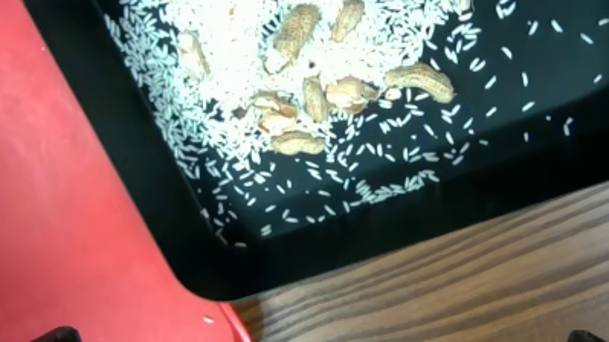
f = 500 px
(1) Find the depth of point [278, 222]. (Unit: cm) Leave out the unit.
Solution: 27.4
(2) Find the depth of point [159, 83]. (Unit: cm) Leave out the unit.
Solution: 25.4
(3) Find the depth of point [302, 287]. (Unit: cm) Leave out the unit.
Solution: 28.9
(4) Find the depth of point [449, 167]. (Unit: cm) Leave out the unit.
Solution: 25.3
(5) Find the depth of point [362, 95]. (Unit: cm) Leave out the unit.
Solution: 24.2
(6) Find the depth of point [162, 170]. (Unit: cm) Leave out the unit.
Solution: 26.0
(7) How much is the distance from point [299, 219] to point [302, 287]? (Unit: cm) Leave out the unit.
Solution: 4.6
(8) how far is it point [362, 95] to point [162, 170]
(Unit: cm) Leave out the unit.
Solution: 11.0
